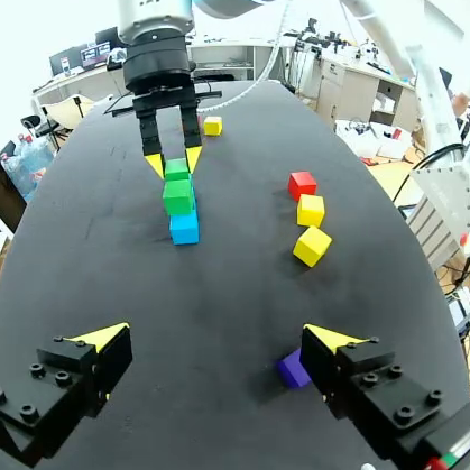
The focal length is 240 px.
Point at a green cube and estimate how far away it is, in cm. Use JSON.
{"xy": [177, 194], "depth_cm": 25.8}
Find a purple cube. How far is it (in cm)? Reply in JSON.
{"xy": [292, 371], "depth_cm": 17.0}
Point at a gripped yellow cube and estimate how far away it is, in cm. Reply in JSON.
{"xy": [212, 123], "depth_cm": 42.9}
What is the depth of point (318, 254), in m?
0.241
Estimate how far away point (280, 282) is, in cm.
25.4
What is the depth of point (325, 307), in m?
0.231
